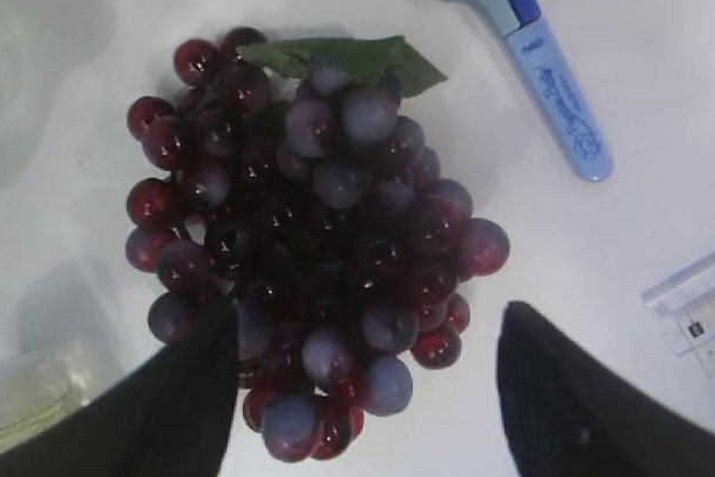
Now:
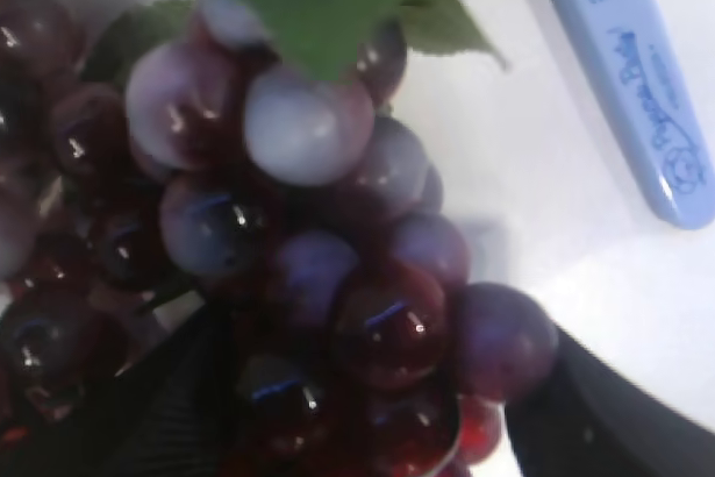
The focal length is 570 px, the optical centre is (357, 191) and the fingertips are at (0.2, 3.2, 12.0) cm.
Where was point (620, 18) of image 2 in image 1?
[541, 61]
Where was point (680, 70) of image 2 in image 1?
[580, 89]
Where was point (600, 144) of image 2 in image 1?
[539, 135]
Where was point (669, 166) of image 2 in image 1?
[578, 144]
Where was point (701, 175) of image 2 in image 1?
[598, 148]
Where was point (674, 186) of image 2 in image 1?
[582, 156]
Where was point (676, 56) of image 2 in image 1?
[577, 81]
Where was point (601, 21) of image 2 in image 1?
[530, 63]
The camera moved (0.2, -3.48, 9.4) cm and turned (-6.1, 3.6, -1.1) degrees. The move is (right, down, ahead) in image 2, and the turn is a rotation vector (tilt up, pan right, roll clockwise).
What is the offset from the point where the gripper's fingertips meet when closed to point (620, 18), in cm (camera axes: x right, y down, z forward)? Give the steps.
In image 1: (541, 61)
Lens distortion: small
Corrected for the turn = (541, 61) rotated by (6.1, -3.6, 1.1) degrees = (510, 2)
Disparity in x = 510 - 620 = -110 px
Pixels from centre = 510 - 357 = 153 px
Depth = (focal length * move right - pixels from centre * move ahead) / disparity = (570 * 0.2 - 153 * 9.4) / (-110) = (114 - 1438.2) / (-110) = -1324.2 / (-110) = 12.0 cm
Right of the camera = (x - centre x) * depth / focal length = (620 - 357) * 12.0 / 570 = 5.5 cm
Down from the camera = (y - centre y) * depth / focal length = (18 - 191) * 12.0 / 570 = -3.6 cm
Offset = (right, down, depth) - fingertips = (5.5, -3.6, 12.0) - (0.2, 3.2, 12.0) = (5.3, -6.8, 0.0) cm
Between the fingers? no
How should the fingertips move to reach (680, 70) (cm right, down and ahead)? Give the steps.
In image 1: (580, 89)
Lens distortion: small
Corrected for the turn = (580, 89) rotated by (6.1, -3.6, 1.1) degrees = (547, 32)
Disparity in x = 547 - 680 = -133 px
Pixels from centre = 547 - 357 = 190 px
Depth = (focal length * move right - pixels from centre * move ahead) / disparity = (570 * 0.2 - 190 * 9.4) / (-133) = (114 - 1786) / (-133) = -1672 / (-133) = 12.6 cm
Right of the camera = (x - centre x) * depth / focal length = (680 - 357) * 12.6 / 570 = 7.1 cm
Down from the camera = (y - centre y) * depth / focal length = (70 - 191) * 12.6 / 570 = -2.7 cm
Offset = (right, down, depth) - fingertips = (7.1, -2.7, 12.6) - (0.2, 3.2, 12.0) = (6.9, -5.9, 0.6) cm
Between the fingers? no
